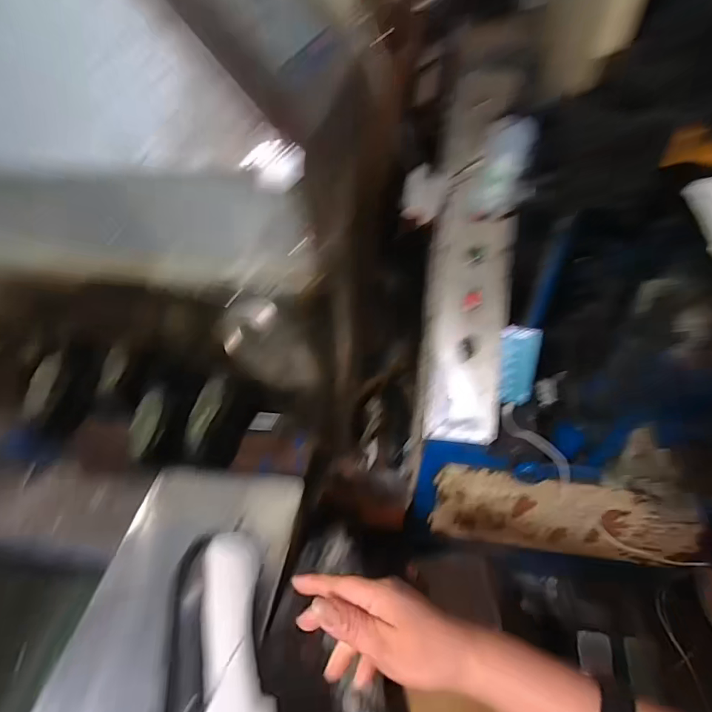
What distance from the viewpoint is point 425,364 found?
90.7 cm

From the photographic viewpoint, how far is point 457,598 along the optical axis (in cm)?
113.4

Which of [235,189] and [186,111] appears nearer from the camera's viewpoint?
[186,111]

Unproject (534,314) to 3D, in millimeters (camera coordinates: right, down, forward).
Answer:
(338, -78, 846)

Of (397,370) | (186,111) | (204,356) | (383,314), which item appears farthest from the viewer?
(383,314)

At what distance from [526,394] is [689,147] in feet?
1.595

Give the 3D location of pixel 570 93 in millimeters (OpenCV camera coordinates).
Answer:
(316, -387, 658)

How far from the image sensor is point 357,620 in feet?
1.102

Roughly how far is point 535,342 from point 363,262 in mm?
787

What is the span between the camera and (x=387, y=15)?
1275mm

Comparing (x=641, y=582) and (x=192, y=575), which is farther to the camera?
(x=641, y=582)

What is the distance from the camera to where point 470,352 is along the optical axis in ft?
2.816

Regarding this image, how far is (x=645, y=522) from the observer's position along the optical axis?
95.2 cm

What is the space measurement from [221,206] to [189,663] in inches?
16.61

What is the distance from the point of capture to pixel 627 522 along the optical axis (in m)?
0.914

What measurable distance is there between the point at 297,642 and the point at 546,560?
3.122ft

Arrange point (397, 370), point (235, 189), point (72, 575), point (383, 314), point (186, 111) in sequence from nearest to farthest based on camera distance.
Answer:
point (186, 111), point (235, 189), point (72, 575), point (397, 370), point (383, 314)

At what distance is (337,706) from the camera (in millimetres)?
443

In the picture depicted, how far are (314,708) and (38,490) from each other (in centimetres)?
52.9

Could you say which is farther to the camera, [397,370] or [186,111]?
[397,370]

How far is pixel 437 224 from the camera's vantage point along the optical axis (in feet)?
2.963

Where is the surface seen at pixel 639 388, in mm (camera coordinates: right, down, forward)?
(454, 51, 715)

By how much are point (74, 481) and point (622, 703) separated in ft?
2.428
